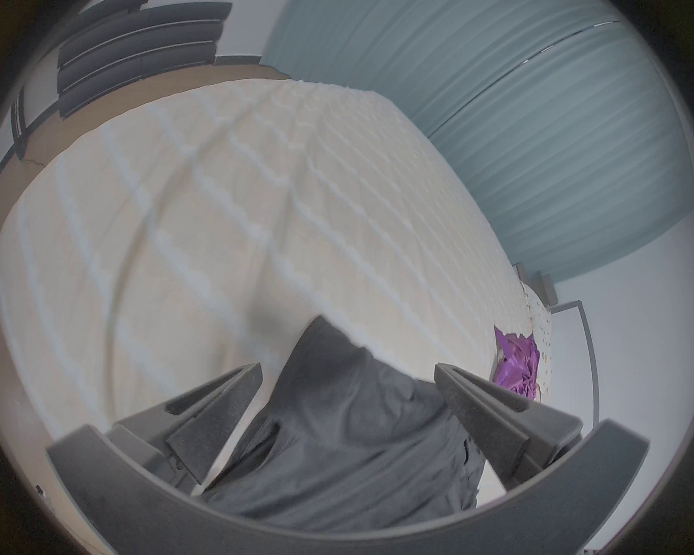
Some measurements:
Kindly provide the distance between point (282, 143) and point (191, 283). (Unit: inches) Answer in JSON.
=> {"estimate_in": 9.1}
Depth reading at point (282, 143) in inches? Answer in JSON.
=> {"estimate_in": 9.3}
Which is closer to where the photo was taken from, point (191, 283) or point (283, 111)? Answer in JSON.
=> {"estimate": "point (191, 283)"}
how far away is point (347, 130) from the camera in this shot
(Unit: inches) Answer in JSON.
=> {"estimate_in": 14.2}
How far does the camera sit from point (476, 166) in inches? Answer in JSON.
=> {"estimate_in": 40.1}
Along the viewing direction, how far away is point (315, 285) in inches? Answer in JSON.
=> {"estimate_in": 7.7}
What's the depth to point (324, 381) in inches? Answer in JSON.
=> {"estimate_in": 6.1}
